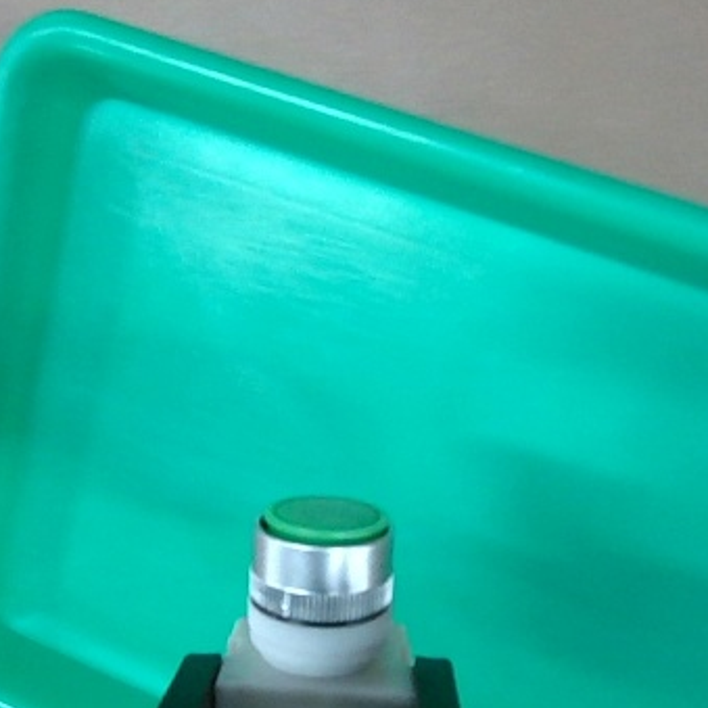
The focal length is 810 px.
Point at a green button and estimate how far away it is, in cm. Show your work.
Pixel: (301, 518)
Endpoints: (262, 522), (387, 522)
Size in pixels = 387 − 262 = 125 px
Actual size ≈ 2.3 cm
Depth = focal length × actual size / size in pixels = 810 × 2.3 / 125 = 14.9 cm
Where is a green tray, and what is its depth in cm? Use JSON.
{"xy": [690, 456], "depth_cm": 24.8}
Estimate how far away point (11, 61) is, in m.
0.24
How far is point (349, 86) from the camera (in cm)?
24.3
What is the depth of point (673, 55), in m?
0.22
